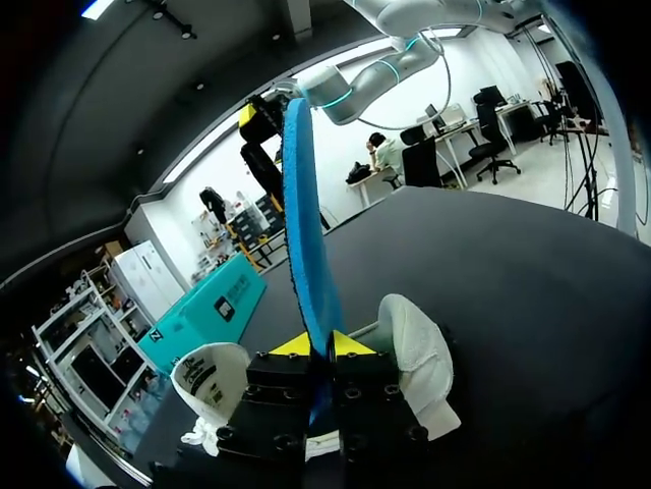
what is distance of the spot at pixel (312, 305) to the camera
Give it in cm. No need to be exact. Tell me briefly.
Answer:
The camera sees the spot at pixel (312, 305) at a depth of 9 cm.
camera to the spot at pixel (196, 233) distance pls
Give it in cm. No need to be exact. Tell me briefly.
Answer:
The distance between the lens and the spot at pixel (196, 233) is 331 cm.
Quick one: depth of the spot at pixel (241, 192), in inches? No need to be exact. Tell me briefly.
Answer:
The spot at pixel (241, 192) has a depth from the camera of 122 in.
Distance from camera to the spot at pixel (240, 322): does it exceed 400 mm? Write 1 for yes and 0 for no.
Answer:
1
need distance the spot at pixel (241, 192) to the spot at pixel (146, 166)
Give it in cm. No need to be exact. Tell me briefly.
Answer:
Straight-line distance, the spot at pixel (241, 192) to the spot at pixel (146, 166): 190 cm.
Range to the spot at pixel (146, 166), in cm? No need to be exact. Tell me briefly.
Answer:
The spot at pixel (146, 166) sits 253 cm from the camera.
